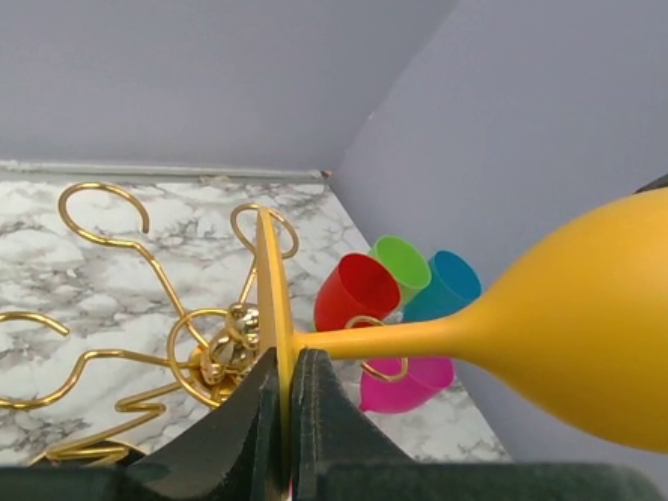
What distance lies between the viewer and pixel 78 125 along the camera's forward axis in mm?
743

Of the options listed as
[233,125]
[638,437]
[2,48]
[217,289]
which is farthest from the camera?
[233,125]

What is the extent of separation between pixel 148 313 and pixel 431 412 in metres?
0.412

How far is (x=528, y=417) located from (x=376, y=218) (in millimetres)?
419

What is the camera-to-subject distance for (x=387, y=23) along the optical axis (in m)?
0.888

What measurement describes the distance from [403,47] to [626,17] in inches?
12.77

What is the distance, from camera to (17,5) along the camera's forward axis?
23.22 inches

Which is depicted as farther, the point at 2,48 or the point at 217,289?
the point at 217,289

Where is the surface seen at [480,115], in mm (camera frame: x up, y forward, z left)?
(203, 905, -221)

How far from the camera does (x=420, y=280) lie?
2.396 feet

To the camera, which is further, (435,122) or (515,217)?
(435,122)

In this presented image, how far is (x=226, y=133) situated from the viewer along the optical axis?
89.6 centimetres

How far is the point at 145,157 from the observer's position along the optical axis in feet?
2.773

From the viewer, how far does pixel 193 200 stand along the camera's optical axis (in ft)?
2.790

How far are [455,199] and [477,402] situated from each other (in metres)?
0.319

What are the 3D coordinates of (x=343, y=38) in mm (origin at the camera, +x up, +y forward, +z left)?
(304, 866, -14)

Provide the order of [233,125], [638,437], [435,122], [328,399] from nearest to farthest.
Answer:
[328,399], [638,437], [233,125], [435,122]

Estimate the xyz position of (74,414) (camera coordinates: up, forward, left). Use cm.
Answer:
(-15.7, 54.8, 24.8)

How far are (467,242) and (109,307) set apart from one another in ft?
1.795

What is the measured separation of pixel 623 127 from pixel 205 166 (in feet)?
1.938

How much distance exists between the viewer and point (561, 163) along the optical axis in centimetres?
82.0

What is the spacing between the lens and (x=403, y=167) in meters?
1.014
